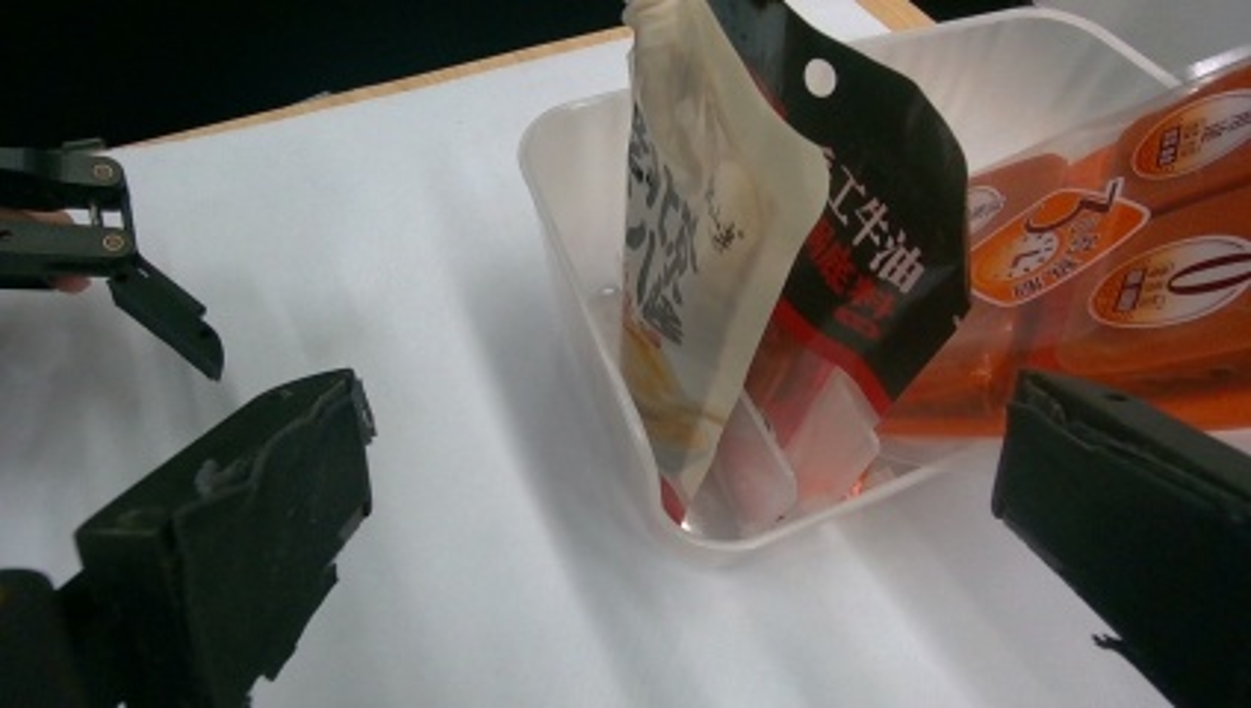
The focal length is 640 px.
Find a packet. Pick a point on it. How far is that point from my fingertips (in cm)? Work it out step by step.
Where the fingertips would meet: pixel (675, 390), depth: about 11.2 cm
Packet: pixel (854, 281), depth: about 14.4 cm
Forward = object depth - fingertip depth = 14.4 - 11.2 = 3.2 cm
Right of the fingertips: about 4.3 cm
Down from the fingertips: about -2.3 cm
Total distance = sqrt(forward^2 + right^2 + down^2) = sqrt(3.2^2 + 4.3^2 + (-2.3)^2) = 5.8 cm
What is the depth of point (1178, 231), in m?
0.17
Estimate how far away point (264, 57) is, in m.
1.03
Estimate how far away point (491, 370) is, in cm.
26.3
